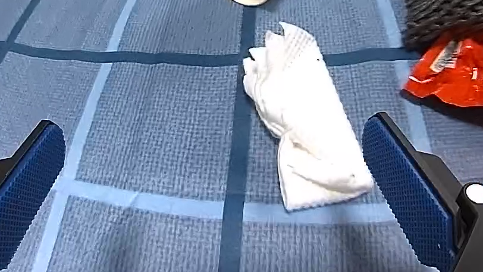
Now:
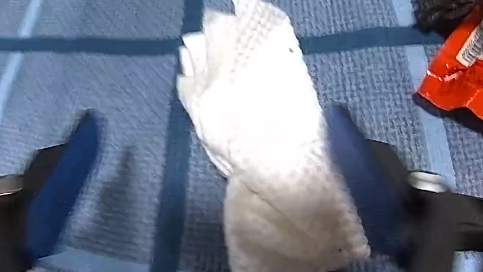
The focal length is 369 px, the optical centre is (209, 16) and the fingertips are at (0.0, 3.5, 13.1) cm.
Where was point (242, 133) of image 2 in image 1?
[289, 108]
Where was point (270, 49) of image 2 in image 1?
[305, 59]
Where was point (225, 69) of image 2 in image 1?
[278, 69]
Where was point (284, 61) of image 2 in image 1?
[314, 66]
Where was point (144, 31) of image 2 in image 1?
[212, 49]
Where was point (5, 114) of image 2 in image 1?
[99, 106]
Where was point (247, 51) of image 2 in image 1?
[291, 58]
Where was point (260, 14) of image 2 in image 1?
[298, 36]
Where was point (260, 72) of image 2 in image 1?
[299, 72]
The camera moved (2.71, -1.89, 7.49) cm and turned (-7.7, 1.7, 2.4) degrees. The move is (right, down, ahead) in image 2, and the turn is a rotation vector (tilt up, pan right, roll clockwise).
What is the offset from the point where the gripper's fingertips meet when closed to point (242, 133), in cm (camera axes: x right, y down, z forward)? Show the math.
Match in image 1: (289, 108)
Lens distortion: small
Without the rotation = (289, 108) rotated by (7.7, -1.7, -2.4) degrees = (279, 53)
Parallax in y = 53 - 133 = -80 px
Pixels from centre = 53 - 16 = 37 px
Depth = (focal length * move down - pixels from centre * move ahead) / parallax = (369 * (-1.89) - 37 * 7.49) / (-80) = (-697.41 - 277.13) / (-80) = -974.54 / (-80) = 12.2 cm
Right of the camera = (x - centre x) * depth / focal length = (242 - 209) * 12.2 / 369 = 1.1 cm
Down from the camera = (y - centre y) * depth / focal length = (133 - 16) * 12.2 / 369 = 3.9 cm
Offset = (right, down, depth) - fingertips = (1.1, 3.9, 12.2) - (0.0, 3.5, 13.1) = (1.1, 0.4, -0.9) cm
Would the fingertips close on that exact spot? yes
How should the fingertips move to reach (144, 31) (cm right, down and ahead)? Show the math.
Match in image 1: (212, 49)
Lens distortion: small
Without the rotation = (212, 49) rotated by (7.7, -1.7, -2.4) degrees = (201, -1)
Parallax in x = 201 - 144 = 57 px
Pixels from centre = 201 - 209 = -8 px
Depth = (focal length * move right - pixels from centre * move ahead) / parallax = (369 * 2.71 - (-8) * 7.49) / 57 = (999.99 - (-59.92)) / 57 = 1059.91 / 57 = 18.6 cm
Right of the camera = (x - centre x) * depth / focal length = (144 - 209) * 18.6 / 369 = -3.3 cm
Down from the camera = (y - centre y) * depth / focal length = (31 - 16) * 18.6 / 369 = 0.8 cm
Offset = (right, down, depth) - fingertips = (-3.3, 0.8, 18.6) - (0.0, 3.5, 13.1) = (-3.3, -2.7, 5.5) cm
Would the fingertips close on that exact spot? no
